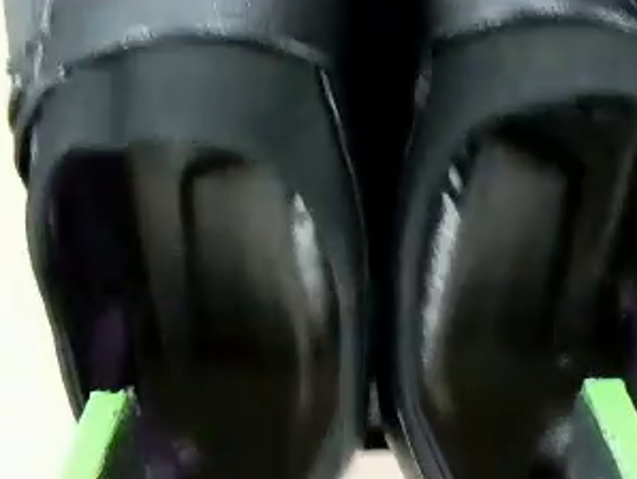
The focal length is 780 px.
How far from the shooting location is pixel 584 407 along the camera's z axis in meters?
0.135

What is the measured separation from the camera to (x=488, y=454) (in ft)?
0.490

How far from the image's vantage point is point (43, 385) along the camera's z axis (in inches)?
12.63

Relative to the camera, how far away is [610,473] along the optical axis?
0.120 metres

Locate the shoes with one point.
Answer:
[377, 90]

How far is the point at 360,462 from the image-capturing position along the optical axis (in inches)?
12.34

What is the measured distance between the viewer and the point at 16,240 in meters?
0.315

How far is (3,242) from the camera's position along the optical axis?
1.038 feet
